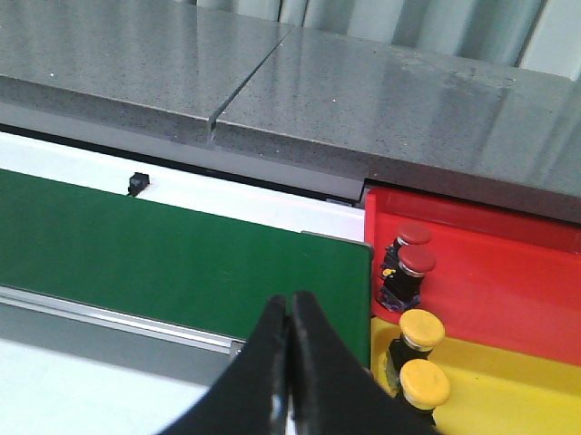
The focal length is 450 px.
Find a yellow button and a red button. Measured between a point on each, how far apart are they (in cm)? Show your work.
Yellow button: pixel (422, 328), depth ≈ 37.4 cm
Red button: pixel (416, 257), depth ≈ 44.6 cm
Offset across the image ≈ 5.3 cm
Depth offset = 44.6 - 37.4 = 7.2 cm
Distance = √(offset across the image² + depth offset²) = √(5.3² + 7.2²) = 8.9 cm
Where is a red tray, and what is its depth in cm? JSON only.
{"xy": [503, 289], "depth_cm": 53.8}
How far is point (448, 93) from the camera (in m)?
0.831
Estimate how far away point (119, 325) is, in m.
0.363
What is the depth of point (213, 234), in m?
0.449
